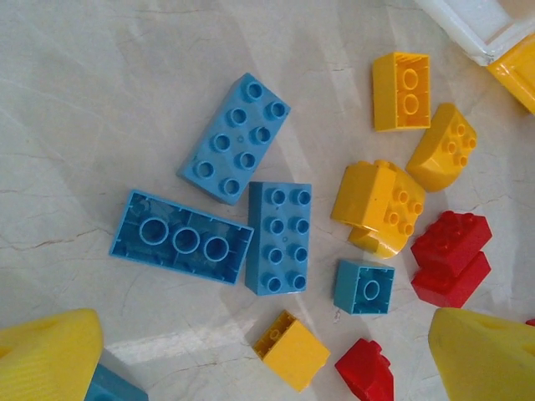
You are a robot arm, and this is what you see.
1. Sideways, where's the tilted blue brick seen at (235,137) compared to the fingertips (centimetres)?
Left: 1.5 centimetres
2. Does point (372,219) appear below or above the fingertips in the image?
Above
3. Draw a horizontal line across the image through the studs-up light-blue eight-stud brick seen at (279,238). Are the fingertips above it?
No
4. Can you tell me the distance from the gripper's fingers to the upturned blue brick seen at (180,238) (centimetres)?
8.4 centimetres
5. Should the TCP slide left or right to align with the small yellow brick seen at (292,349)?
Right
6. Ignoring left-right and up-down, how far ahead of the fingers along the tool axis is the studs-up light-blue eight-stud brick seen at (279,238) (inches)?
3.5 inches
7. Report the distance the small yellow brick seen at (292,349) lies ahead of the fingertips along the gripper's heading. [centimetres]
7.0 centimetres
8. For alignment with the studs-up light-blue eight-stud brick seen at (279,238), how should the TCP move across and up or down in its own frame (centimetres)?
Right: 0.9 centimetres, then down: 2.7 centimetres
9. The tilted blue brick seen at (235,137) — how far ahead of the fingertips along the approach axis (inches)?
3.9 inches
